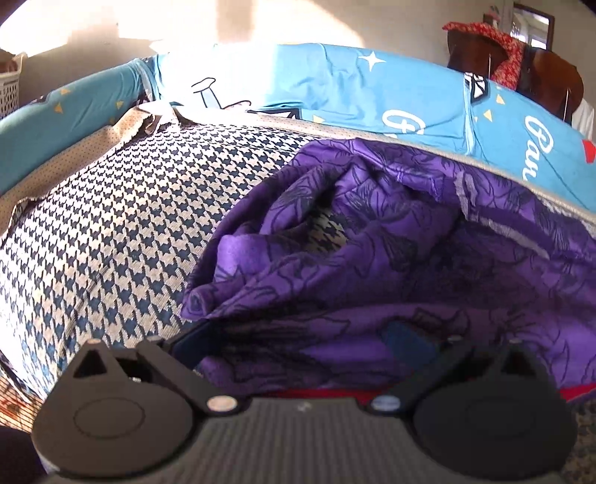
[request] depth from camera for the surface at x=398, y=277
Reply in plain English.
[reply] From the viewpoint of this photo, the surface at x=398, y=277 is 187 mm away.
[request] How far away from the viewer does the surface at x=151, y=137 sit? Reply in plain English.
[reply] From the lens, the surface at x=151, y=137 is about 441 mm away.
[request] How much depth separates the surface at x=519, y=388 from the surface at x=179, y=221? Reply in plain English.
[reply] With the surface at x=519, y=388 set to zero depth, the surface at x=179, y=221 sits at 227 mm.
[request] What is the depth value of the surface at x=221, y=26? Reply in plain English.
[reply] In this image, the depth of the surface at x=221, y=26 is roughly 607 mm.
[request] Is the camera closer to the surface at x=119, y=211 than to the surface at x=168, y=175?
[reply] Yes.
[request] Roughly how far is the surface at x=398, y=277 from the surface at x=179, y=221 in the actual scene? Reply in plain English.
[reply] Straight-line distance, the surface at x=398, y=277 to the surface at x=179, y=221: 228 mm.
